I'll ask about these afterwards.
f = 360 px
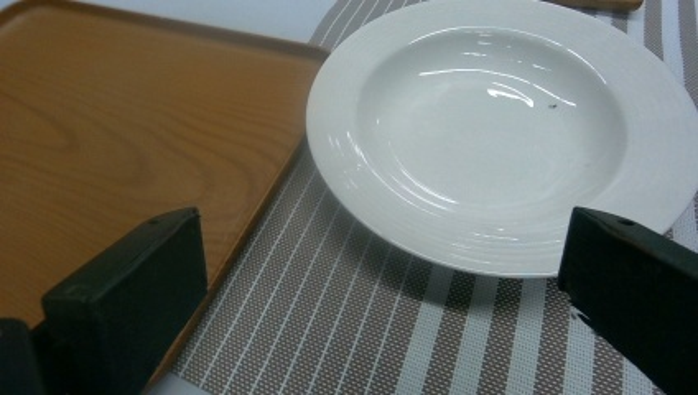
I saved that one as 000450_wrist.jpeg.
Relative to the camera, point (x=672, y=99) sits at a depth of 0.201 meters.
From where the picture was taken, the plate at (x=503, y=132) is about 0.228 meters away.
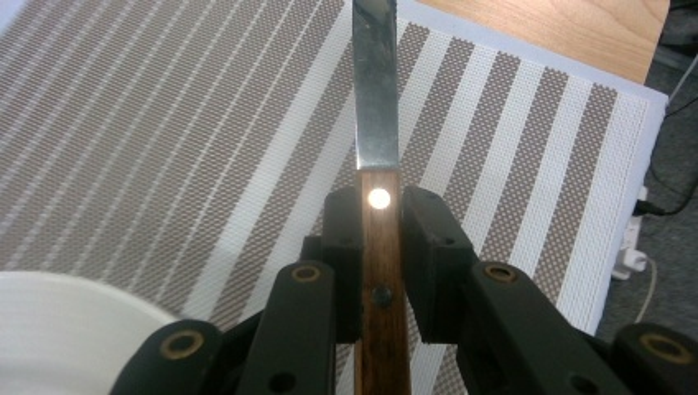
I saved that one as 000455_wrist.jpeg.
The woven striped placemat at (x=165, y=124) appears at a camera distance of 0.164 meters.
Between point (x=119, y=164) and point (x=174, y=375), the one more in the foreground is point (x=174, y=375).
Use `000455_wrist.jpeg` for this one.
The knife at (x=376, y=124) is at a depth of 0.097 meters.
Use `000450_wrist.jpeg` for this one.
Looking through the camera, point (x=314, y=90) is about 0.226 meters away.
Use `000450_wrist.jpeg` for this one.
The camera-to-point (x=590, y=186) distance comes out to 0.196 meters.
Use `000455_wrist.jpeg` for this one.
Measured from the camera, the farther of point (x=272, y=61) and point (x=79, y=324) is point (x=272, y=61).
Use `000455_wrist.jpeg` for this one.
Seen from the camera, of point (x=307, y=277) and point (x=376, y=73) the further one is point (x=376, y=73).
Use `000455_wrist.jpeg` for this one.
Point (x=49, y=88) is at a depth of 0.171 meters.
